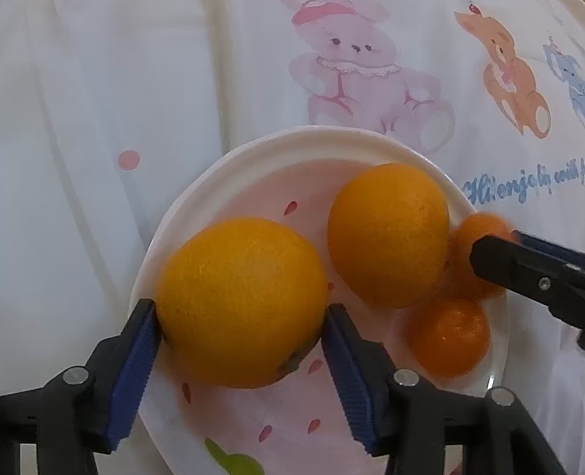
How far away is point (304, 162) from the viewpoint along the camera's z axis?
0.160 metres

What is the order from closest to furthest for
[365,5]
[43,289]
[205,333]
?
1. [205,333]
2. [43,289]
3. [365,5]

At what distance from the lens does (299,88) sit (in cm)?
18.3

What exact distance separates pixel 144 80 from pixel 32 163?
0.071m

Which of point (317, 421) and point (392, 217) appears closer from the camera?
point (392, 217)

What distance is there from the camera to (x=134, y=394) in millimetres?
80

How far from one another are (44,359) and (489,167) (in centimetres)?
27.6

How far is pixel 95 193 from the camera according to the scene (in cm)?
13.3

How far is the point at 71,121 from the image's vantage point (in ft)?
0.437

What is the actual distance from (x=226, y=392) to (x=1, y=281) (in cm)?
11.0

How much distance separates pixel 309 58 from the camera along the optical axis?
190mm

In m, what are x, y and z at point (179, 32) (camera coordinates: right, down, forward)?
(-0.060, -0.115, 0.163)

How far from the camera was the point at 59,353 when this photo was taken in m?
0.113

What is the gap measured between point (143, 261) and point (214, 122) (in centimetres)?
7.8

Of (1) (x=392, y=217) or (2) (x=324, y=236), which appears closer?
(1) (x=392, y=217)

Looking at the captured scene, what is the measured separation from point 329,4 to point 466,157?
5.57 inches

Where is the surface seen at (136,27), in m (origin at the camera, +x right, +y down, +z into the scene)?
(-0.084, -0.119, 0.155)

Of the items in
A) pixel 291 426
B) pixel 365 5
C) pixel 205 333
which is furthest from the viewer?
pixel 365 5

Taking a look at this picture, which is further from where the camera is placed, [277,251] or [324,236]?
[324,236]

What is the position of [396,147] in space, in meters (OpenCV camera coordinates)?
(0.055, -0.046, 0.171)

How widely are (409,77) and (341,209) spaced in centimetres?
13.3

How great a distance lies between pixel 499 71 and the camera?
24.1 cm

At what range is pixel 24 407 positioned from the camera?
0.056 metres
